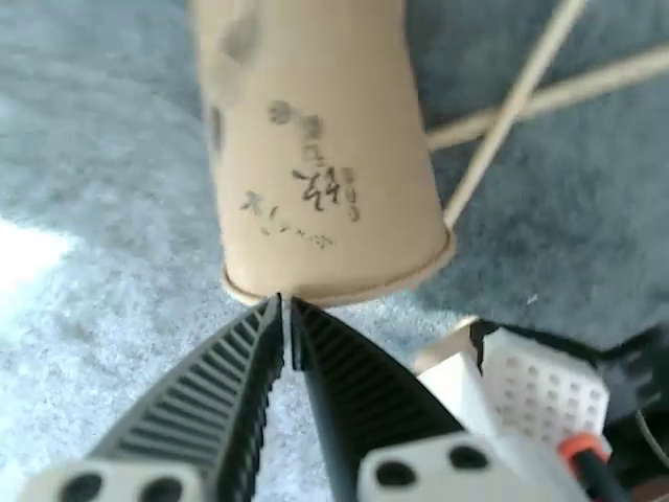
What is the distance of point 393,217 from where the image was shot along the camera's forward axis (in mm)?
136

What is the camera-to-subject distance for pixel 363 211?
133mm

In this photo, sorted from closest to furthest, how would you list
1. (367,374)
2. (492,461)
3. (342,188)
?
(492,461)
(367,374)
(342,188)

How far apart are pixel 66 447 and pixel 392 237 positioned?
0.204 metres

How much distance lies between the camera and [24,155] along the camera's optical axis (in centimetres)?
17.4

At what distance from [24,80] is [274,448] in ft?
0.618

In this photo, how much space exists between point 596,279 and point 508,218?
0.161ft

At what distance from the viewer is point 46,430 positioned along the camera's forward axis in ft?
0.754

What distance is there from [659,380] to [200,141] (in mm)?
219

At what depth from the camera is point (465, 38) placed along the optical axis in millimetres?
158

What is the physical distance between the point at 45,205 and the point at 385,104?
13.6 cm

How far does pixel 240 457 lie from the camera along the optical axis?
3.34 inches

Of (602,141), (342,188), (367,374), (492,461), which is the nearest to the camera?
(492,461)

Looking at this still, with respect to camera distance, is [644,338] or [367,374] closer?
[367,374]

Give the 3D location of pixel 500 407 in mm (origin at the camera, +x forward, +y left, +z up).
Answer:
(198, -70, -64)

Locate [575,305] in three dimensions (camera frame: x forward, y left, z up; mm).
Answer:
(202, -103, -22)

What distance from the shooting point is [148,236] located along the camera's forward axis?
0.187 meters

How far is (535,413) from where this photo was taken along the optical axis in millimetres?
199

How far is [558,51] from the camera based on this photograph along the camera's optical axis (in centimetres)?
16.0

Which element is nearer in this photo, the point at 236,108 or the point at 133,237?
the point at 236,108

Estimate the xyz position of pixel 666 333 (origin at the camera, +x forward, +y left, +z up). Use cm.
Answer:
(20.1, -14.2, -3.3)

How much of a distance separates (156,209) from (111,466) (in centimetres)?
12.6

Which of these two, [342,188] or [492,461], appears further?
[342,188]
